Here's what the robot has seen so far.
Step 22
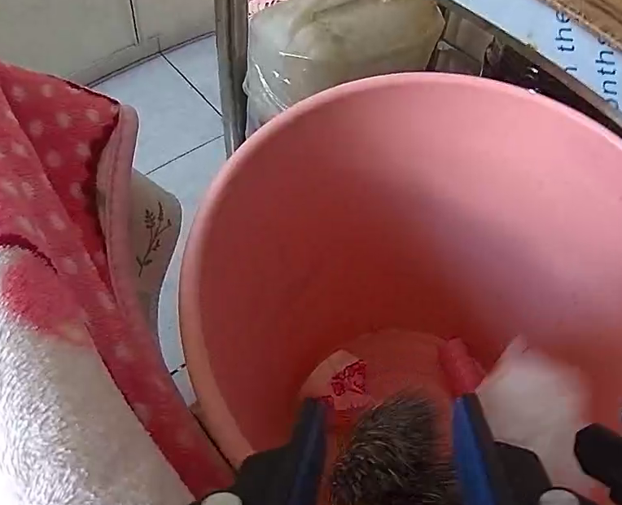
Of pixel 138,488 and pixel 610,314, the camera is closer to pixel 138,488.
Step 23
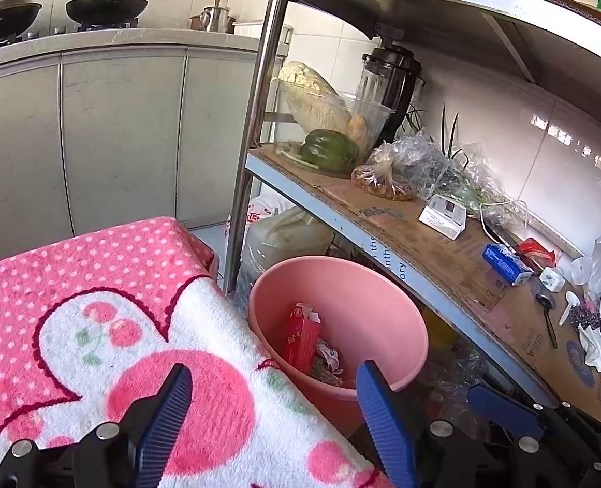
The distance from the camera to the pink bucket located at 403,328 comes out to 417 mm.
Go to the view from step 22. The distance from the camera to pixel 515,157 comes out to 249 mm.
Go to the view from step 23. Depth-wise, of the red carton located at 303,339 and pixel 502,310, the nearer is pixel 502,310.
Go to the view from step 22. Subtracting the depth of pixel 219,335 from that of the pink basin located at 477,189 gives 104 mm.
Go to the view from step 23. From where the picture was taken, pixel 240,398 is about 213 mm away.
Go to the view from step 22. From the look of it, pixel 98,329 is 153 mm from the camera.
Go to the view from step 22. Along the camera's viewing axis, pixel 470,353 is 379 mm out.
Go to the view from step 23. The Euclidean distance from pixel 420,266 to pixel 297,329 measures 200 mm.
